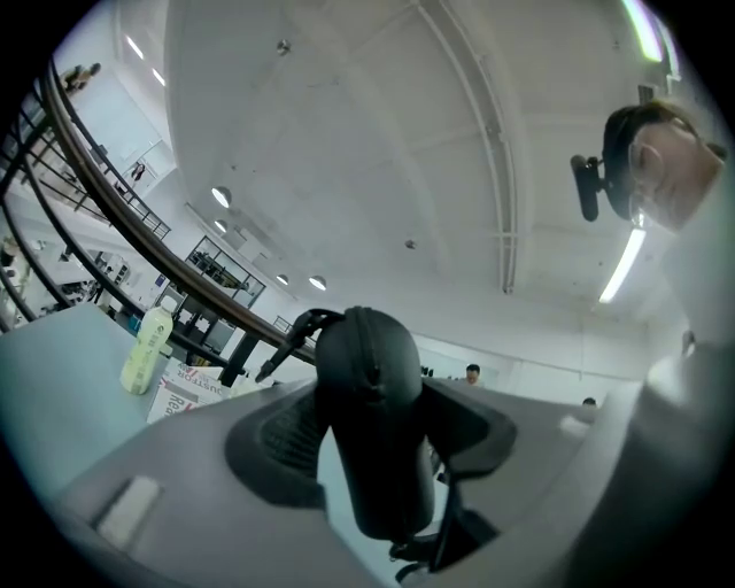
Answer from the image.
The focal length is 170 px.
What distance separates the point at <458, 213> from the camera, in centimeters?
249.2 centimeters or so.
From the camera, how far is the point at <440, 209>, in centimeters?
Roughly 260.9 centimeters.
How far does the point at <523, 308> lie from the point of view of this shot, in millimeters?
Roughly 2661 millimeters from the viewpoint.
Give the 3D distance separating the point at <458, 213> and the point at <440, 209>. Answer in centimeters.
Best guess: 30.7 centimeters.
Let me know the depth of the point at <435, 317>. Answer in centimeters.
Depth: 362.8 centimeters.
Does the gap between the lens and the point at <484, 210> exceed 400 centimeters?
no
